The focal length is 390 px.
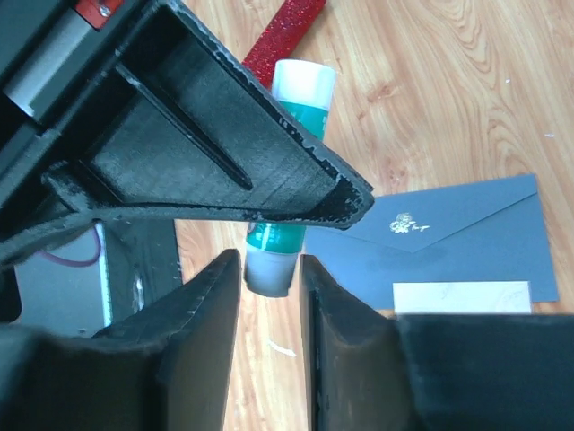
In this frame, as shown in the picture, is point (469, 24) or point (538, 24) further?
point (469, 24)

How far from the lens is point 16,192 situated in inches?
4.25

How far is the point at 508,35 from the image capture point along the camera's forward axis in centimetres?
36.7

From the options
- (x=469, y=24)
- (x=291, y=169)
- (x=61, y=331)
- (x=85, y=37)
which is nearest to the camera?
(x=85, y=37)

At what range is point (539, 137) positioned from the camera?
343mm

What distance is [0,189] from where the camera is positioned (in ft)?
0.351

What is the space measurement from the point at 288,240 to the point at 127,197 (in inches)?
2.06

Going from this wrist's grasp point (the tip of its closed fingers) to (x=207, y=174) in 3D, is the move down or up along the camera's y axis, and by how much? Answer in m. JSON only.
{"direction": "up", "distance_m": 0.030}

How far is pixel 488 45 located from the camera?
1.224 ft

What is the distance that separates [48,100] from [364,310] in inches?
3.68

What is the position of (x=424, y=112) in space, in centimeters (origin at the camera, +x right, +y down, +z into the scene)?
(13.9, -10.3, 38.7)

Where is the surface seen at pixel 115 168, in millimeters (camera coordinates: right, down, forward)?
(-54, -15, 119)

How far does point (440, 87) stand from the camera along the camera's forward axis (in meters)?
0.385

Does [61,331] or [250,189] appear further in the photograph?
[61,331]

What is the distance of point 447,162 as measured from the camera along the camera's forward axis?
1.217 feet

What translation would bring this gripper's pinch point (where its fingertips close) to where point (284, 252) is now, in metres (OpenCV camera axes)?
(0.006, -0.005, -0.027)

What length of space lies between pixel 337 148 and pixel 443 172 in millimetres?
111

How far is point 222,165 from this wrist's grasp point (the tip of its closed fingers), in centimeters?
4.8

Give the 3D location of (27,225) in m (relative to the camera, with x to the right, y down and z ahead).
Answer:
(-0.082, 0.003, 0.120)

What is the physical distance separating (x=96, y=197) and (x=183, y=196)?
0.025m

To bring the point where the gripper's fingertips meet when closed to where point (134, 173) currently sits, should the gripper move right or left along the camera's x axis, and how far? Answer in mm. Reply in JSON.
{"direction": "left", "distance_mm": 41}

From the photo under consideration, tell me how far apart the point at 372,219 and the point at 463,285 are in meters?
0.102

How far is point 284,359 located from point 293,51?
351mm

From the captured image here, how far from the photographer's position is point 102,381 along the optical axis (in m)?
0.045

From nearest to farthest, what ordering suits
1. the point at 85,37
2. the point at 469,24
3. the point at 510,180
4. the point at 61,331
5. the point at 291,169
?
1. the point at 85,37
2. the point at 291,169
3. the point at 510,180
4. the point at 469,24
5. the point at 61,331

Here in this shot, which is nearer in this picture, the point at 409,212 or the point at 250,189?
the point at 250,189

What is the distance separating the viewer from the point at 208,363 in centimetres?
8.9
